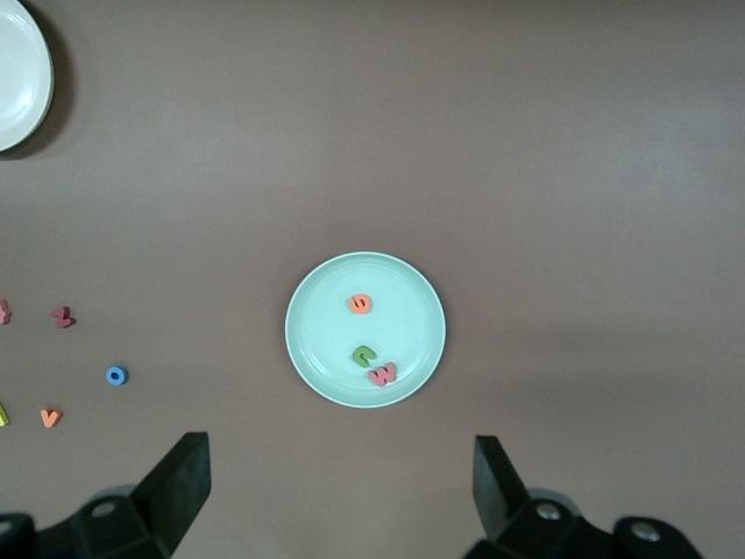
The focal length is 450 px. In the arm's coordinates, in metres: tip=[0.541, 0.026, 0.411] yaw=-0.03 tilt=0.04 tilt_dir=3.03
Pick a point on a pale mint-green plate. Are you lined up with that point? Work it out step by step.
Pale mint-green plate: pixel (402, 328)
Spot straight below the gripper: (376, 292)
Error right in the image ~ 0.032 m
Error up in the image ~ -0.047 m
Image right, in the arm's axes = (cos(yaw), sin(yaw)) = (cos(-0.03), sin(-0.03)) = (1.000, -0.030)
Image up, in the arm's axes = (-sin(yaw), cos(yaw)) = (0.030, 1.000)
Move = error right * image right + error up * image up = 0.032 * (1.000, -0.030) + (-0.047) * (0.030, 1.000) = (0.031, -0.048) m
Target = tip + move = (0.541, 0.026) + (0.031, -0.048) = (0.572, -0.022) m
Length of the move = sqrt(0.031**2 + (-0.048)**2) = 0.057 m
Lined up (within 0.02 m)? 0.057 >= 0.02, so no
